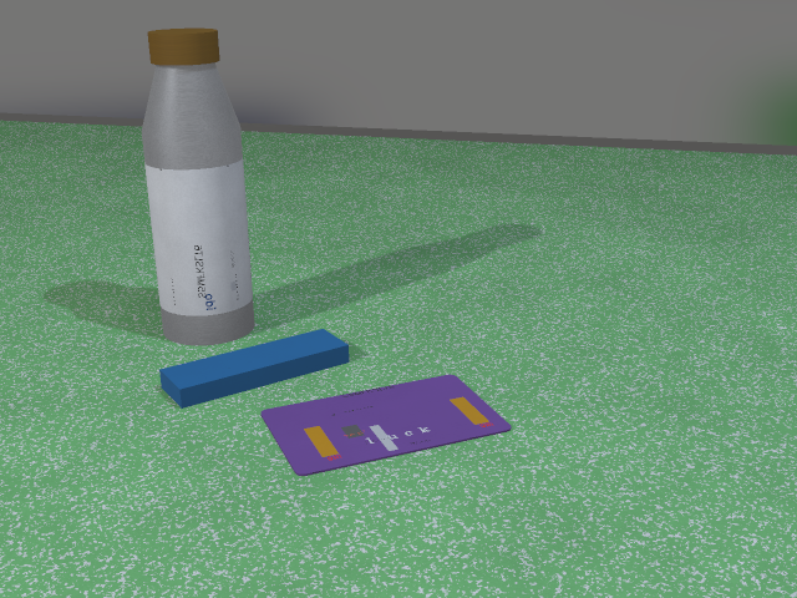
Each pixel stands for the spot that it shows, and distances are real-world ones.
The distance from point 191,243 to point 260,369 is 2.8 inches.
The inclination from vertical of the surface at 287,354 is 89°.
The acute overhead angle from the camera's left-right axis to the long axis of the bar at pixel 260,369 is 33°.
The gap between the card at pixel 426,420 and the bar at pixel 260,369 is 0.8 inches.
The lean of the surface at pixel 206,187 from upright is 0°.
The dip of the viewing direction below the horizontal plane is 21°.
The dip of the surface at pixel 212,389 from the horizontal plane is 90°.
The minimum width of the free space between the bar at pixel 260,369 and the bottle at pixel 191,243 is 1.2 inches.
